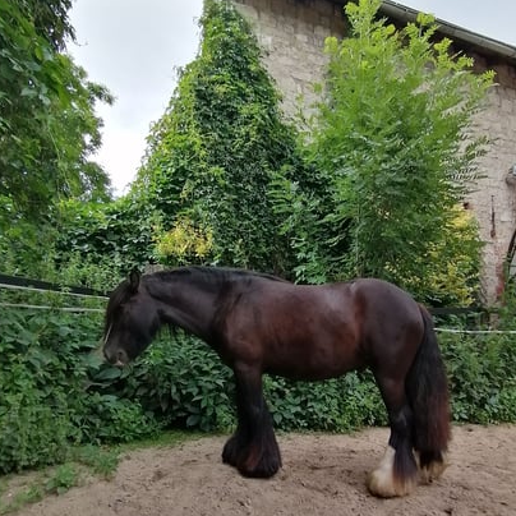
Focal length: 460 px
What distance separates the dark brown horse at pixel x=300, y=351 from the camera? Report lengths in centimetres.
Roughly 291.3 centimetres

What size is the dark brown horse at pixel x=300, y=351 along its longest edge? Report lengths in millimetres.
Roughly 2256 millimetres

